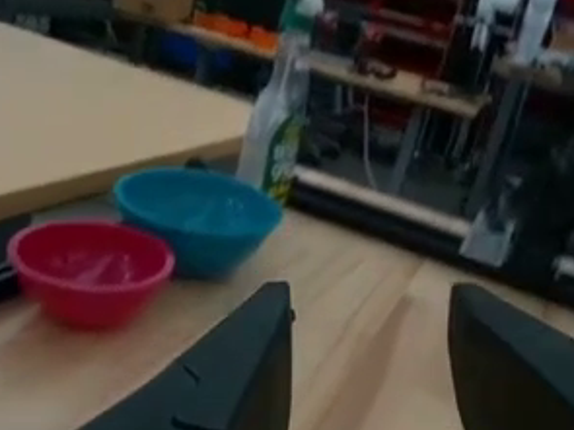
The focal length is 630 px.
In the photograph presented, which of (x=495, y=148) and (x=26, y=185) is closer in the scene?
(x=26, y=185)

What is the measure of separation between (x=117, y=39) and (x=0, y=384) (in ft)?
10.992

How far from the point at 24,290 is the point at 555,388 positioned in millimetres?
445

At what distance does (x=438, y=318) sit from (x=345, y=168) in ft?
9.495

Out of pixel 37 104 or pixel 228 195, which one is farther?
pixel 37 104

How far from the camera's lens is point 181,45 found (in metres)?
3.395

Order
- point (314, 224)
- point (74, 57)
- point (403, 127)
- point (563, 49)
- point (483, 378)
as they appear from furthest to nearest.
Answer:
point (403, 127) > point (563, 49) > point (74, 57) > point (314, 224) > point (483, 378)

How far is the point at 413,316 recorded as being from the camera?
1.979 feet

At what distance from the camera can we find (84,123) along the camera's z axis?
0.838m

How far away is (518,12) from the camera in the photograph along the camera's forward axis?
243.1cm

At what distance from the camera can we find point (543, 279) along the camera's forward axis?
692 millimetres

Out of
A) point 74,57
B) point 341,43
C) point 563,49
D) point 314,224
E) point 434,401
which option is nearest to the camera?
point 434,401

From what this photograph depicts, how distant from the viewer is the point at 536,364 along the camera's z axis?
0.073 m

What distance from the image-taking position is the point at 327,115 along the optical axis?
350.5 cm

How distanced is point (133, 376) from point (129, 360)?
0.018m

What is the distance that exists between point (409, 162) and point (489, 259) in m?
2.620

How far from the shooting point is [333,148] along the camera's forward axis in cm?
355.5

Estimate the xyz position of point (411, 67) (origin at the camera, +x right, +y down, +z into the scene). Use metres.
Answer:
(0.676, -0.801, 3.364)

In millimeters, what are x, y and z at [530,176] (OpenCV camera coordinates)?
(272, -44, 687)

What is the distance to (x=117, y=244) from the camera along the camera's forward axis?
1.722 feet

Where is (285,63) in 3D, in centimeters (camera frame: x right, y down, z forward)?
(-0.1, -16.5, 68.3)

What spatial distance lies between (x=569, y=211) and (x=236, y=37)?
242.7 centimetres
